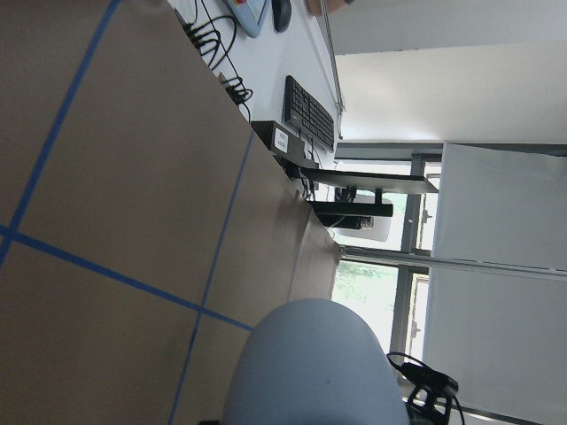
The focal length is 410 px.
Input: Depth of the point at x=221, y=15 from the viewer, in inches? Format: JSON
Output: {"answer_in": 47.2}
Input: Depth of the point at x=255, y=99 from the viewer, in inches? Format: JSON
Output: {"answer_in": 56.5}
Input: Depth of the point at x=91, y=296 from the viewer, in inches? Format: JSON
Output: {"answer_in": 21.6}
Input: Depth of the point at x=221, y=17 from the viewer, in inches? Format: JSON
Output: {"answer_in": 45.4}
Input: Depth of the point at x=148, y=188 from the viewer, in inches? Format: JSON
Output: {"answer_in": 24.8}
